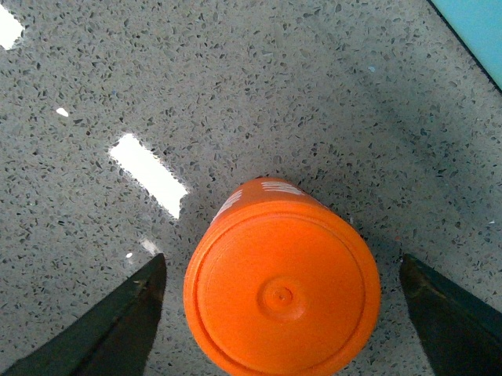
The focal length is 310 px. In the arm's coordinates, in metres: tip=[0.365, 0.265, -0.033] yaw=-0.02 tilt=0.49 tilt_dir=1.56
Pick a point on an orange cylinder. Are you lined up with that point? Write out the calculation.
Orange cylinder: at (282, 293)
Going straight down, the gripper lands at: (276, 261)
Error right in the picture: about -0.001 m
Error up in the picture: about 0.000 m
Picture right, in the arm's axes = (cos(yaw), sin(yaw)) = (cos(-0.02), sin(-0.02)) = (1.000, -0.020)
Picture up, in the arm's axes = (-sin(yaw), cos(yaw)) = (0.020, 1.000)
Move = error right * picture right + error up * picture up = -0.001 * (1.000, -0.020) + 0.000 * (0.020, 1.000) = (-0.001, 0.000) m
Goal = tip + move = (0.365, 0.265) + (-0.001, 0.000) = (0.364, 0.265) m
Distance to move = sqrt((-0.001)^2 + 0.000^2) = 0.001 m
Lined up (within 0.02 m)? 0.001 < 0.02, so yes
